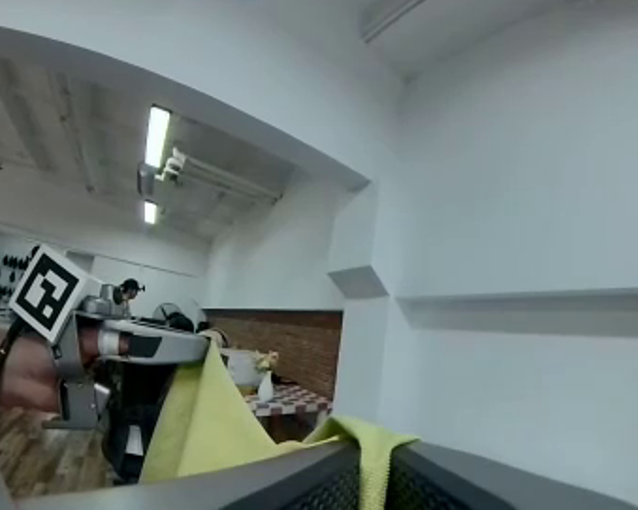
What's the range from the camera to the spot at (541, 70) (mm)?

1043 millimetres

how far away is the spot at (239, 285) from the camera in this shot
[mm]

4041 millimetres

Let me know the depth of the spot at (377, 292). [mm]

1512 millimetres

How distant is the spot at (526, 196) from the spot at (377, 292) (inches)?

34.7 inches

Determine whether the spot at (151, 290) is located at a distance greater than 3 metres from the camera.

Yes

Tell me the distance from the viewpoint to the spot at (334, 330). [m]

2.158 metres

